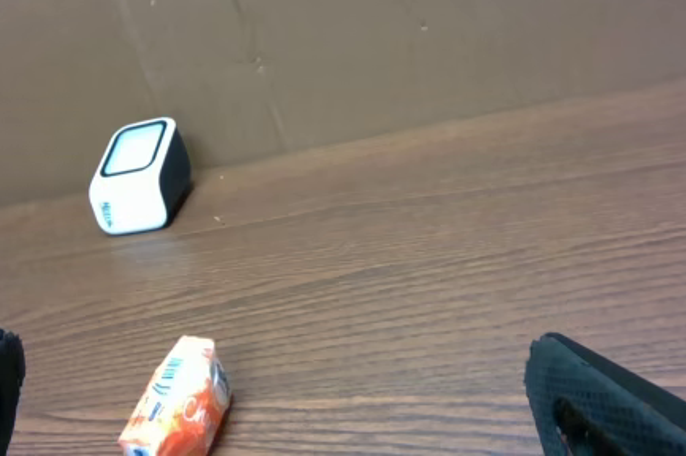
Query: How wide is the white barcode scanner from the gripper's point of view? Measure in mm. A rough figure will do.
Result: 119 mm
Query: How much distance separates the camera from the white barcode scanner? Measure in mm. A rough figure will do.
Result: 559 mm
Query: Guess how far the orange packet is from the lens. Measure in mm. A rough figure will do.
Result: 282 mm
